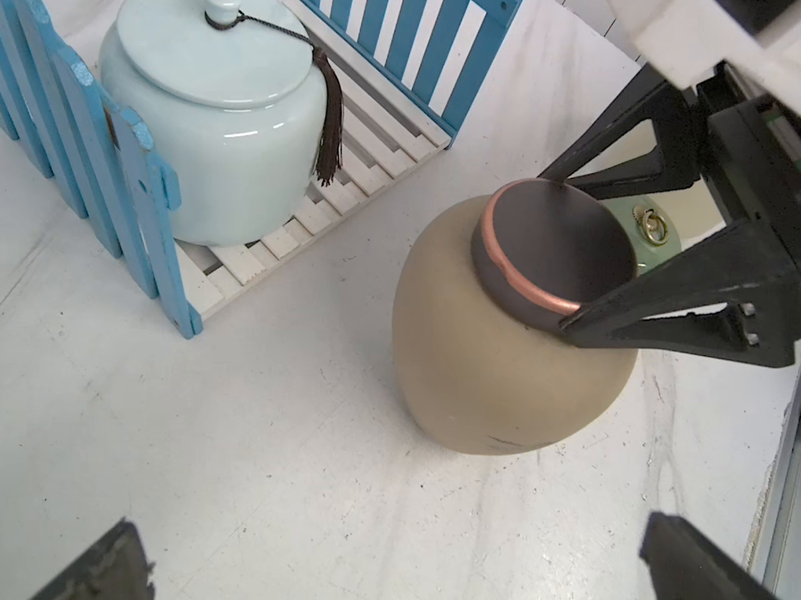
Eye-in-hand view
How far to go forward till I'm level with the tan-brown tea canister at column 499, row 363?
(1) 10.6 centimeters (2) 21.8 centimeters
1
Tell me whether the tan-brown tea canister at column 499, row 363 sits left of the fingers.
(1) No (2) Yes
1
